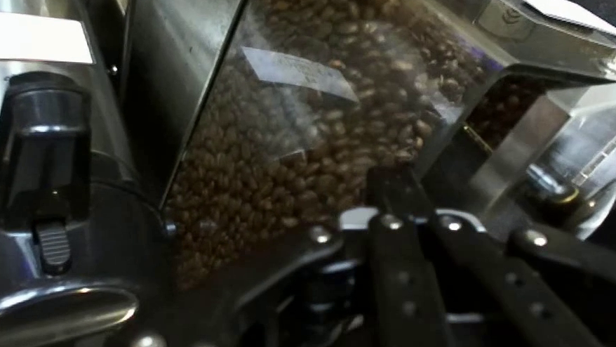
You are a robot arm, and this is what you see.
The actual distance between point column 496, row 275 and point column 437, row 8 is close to 0.10 metres.
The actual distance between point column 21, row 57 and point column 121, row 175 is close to 0.09 metres.
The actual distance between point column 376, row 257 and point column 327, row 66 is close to 0.12 metres.
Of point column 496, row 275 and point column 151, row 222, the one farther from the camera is point column 151, row 222.
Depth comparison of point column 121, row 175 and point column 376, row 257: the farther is point column 121, row 175.
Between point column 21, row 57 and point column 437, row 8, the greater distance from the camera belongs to point column 21, row 57.
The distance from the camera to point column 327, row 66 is 0.22 metres.
